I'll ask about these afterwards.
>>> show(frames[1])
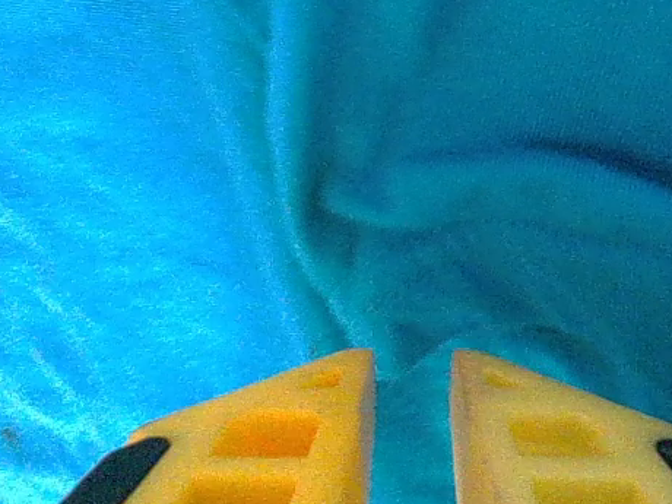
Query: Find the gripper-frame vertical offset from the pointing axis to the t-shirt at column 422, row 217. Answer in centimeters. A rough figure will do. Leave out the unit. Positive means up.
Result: +2
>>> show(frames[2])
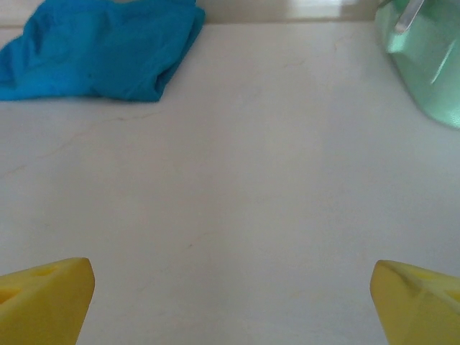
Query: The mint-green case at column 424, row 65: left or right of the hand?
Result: right
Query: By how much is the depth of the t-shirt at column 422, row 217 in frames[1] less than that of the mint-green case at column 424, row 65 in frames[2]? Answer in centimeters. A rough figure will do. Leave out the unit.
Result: 13
